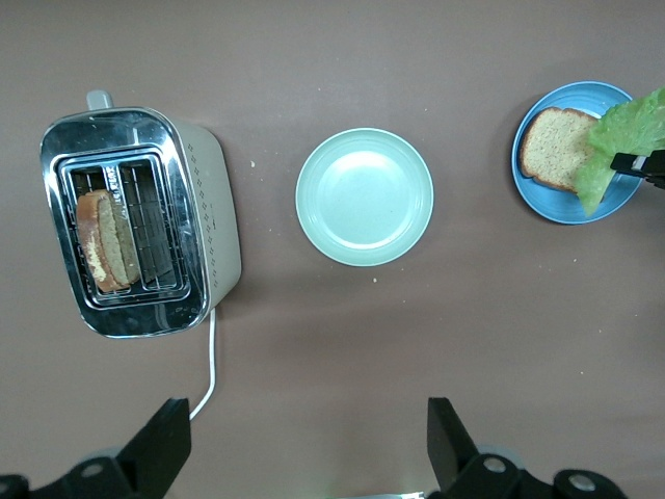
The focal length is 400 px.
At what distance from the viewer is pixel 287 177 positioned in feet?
1.970

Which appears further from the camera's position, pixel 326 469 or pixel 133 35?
pixel 326 469

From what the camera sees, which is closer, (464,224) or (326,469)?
(464,224)

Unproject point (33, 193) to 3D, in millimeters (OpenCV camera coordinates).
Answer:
(-459, -91, 605)

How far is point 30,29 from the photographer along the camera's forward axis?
0.562 metres

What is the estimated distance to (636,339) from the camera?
2.128 ft

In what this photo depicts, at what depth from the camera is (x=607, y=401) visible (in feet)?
2.198

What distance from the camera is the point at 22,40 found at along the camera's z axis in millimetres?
564

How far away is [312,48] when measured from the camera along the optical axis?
56.6 centimetres

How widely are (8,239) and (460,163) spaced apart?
70.2 cm

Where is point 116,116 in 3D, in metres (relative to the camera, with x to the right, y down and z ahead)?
(-0.224, -0.140, 0.408)

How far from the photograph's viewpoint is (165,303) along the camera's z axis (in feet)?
1.458

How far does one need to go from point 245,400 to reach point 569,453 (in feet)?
1.852

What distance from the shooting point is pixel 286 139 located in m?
0.590

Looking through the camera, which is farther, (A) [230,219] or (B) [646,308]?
(B) [646,308]

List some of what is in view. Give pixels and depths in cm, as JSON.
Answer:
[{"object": "toaster", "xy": [141, 224], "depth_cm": 46.0}]

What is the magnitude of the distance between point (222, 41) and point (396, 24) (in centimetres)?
24.5

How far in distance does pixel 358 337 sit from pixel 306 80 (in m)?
0.398
